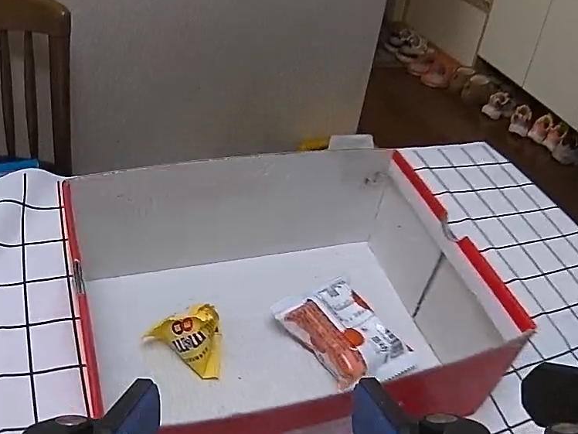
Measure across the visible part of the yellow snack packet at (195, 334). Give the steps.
True span ≈ 4.5 cm
Edge pixels: (179, 358), (214, 308)
Span in pixels = √((214 - 179)² + (358 - 308)²) = 61 px
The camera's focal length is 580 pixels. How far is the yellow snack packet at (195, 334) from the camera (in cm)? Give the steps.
Distance from the camera = focal length × true span / span in pixels = 580 × 4.5 / 61 = 42.8 cm
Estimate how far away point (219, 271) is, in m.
0.494
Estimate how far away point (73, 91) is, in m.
1.153
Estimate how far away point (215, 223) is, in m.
0.470
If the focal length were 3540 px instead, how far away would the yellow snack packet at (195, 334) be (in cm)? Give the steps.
Distance from the camera = focal length × true span / span in pixels = 3540 × 4.5 / 61 = 261.1 cm
